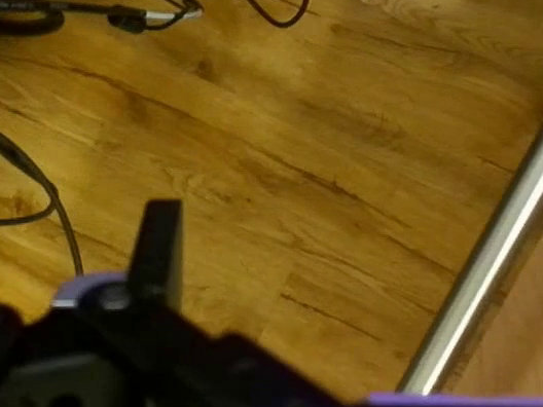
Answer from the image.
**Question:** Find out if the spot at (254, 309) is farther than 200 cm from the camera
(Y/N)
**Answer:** N.

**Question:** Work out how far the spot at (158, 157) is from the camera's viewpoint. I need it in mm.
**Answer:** 1012

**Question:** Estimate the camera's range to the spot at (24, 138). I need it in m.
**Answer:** 1.046

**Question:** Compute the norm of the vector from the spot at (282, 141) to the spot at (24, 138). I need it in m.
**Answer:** 0.368

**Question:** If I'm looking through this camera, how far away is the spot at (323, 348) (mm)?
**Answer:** 1028

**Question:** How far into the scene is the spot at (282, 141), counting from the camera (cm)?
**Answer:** 97.1

